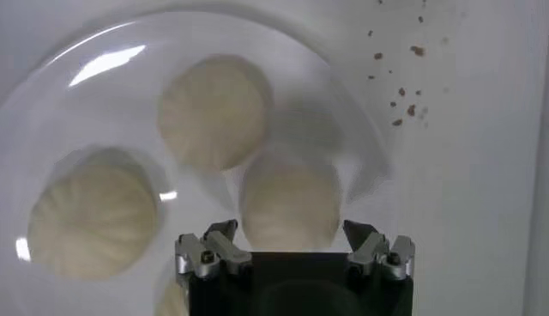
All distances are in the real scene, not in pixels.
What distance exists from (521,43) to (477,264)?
0.738 feet

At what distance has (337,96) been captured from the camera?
23.6cm

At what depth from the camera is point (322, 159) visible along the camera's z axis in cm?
24.8

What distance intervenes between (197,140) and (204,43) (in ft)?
0.248

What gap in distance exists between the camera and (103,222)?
0.218 meters

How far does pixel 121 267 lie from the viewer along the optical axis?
22.4 centimetres

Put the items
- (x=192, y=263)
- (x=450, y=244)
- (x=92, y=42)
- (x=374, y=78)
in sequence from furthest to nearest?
(x=450, y=244) → (x=374, y=78) → (x=92, y=42) → (x=192, y=263)

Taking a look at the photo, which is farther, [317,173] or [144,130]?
[317,173]

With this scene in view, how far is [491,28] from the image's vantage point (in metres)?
0.268

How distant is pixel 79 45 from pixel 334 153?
0.210m

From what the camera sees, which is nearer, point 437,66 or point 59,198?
point 59,198

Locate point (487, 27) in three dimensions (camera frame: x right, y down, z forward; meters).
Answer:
(0.202, -0.127, 0.267)

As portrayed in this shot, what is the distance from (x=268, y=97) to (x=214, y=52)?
0.178 feet

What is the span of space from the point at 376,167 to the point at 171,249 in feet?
0.623

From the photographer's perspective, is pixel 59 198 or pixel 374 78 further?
pixel 374 78

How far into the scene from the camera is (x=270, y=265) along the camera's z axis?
154 mm

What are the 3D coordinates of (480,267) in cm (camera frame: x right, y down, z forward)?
(20.9, 11.1, 28.6)

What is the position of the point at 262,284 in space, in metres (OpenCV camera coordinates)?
(-0.008, 0.062, 0.138)

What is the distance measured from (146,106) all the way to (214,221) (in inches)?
4.31

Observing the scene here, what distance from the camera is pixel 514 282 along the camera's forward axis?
11.55 inches

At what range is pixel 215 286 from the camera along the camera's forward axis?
0.137m

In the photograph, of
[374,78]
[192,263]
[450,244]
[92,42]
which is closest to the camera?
[192,263]

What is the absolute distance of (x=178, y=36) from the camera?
0.688ft
